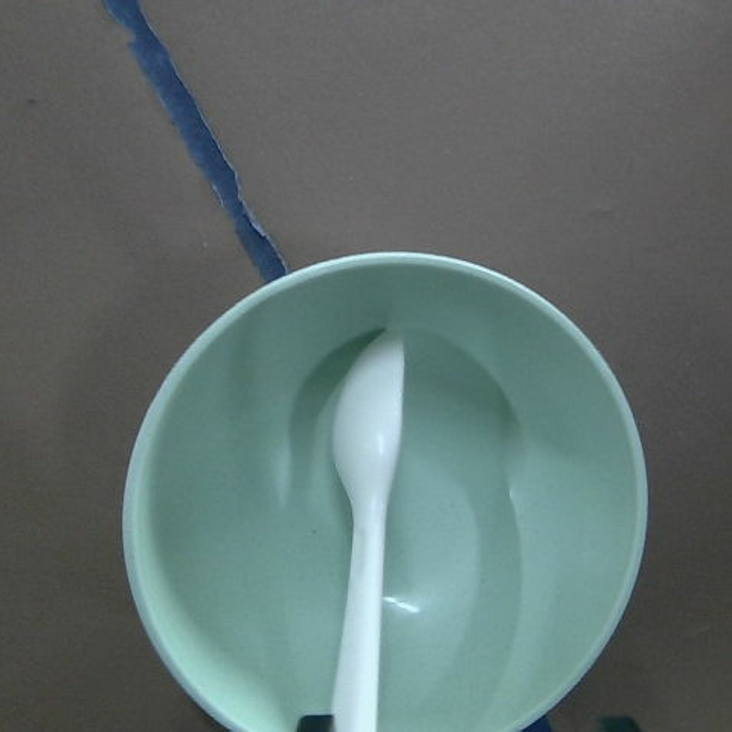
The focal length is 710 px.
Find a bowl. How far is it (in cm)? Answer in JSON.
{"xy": [519, 504], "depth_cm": 23.0}
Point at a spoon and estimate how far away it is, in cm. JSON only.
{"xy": [371, 403], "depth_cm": 21.3}
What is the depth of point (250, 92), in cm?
22.3
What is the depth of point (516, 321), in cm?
19.4
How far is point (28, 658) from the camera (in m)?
0.22
